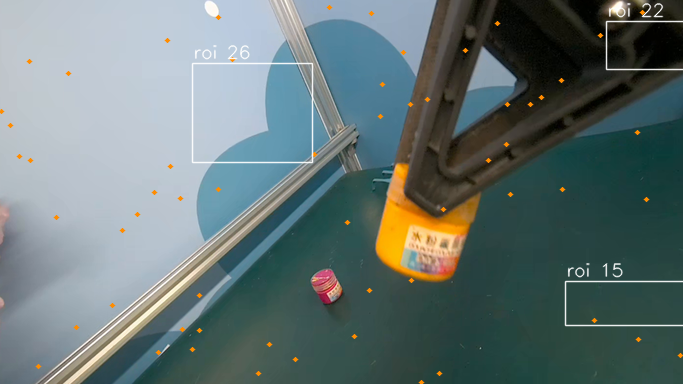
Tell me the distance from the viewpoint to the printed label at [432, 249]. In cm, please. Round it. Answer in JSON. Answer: {"value_cm": 10}
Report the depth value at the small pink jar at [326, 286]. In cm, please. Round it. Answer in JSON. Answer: {"value_cm": 43}
